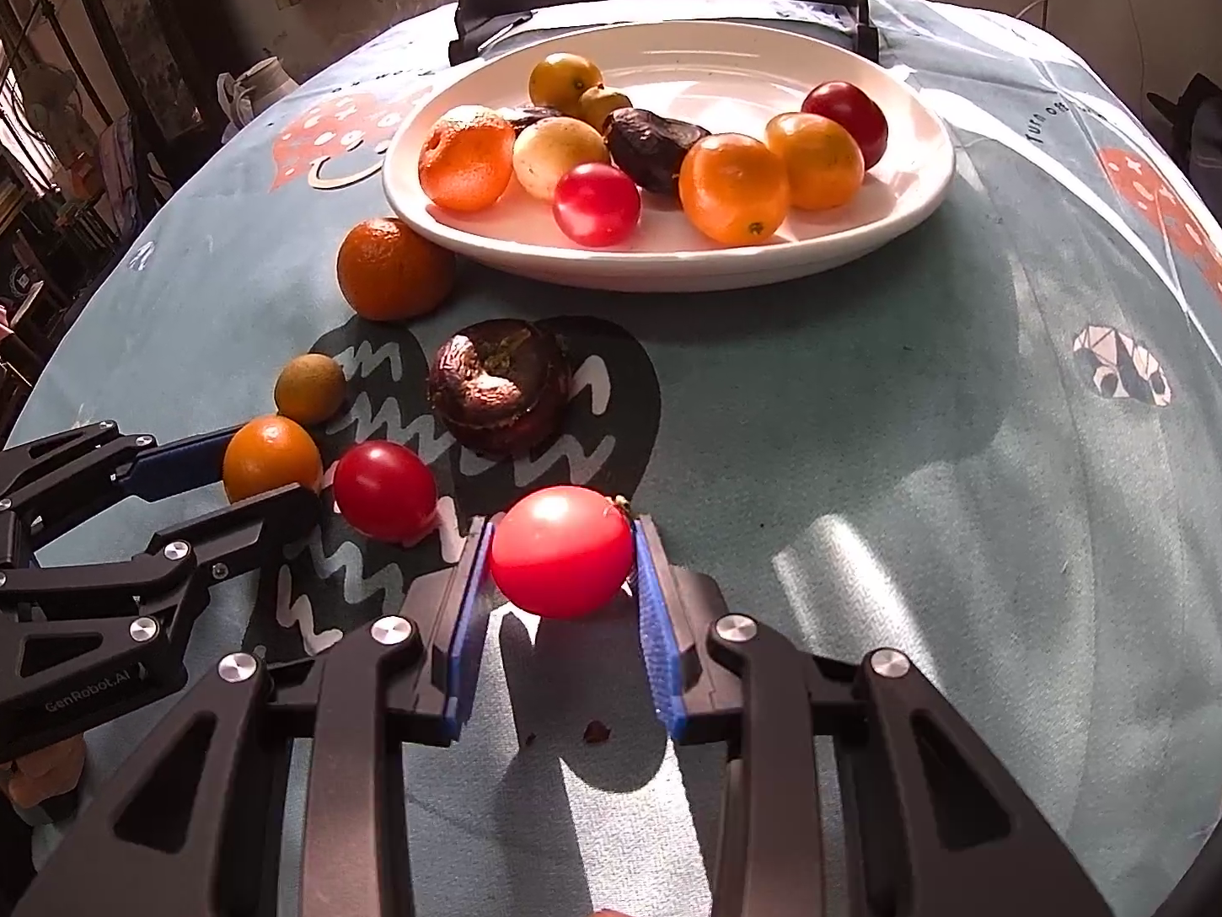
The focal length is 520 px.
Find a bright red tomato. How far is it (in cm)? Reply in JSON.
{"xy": [563, 564], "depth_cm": 10.3}
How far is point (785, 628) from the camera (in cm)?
10.6
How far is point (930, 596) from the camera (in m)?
0.097
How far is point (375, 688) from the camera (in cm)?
6.3
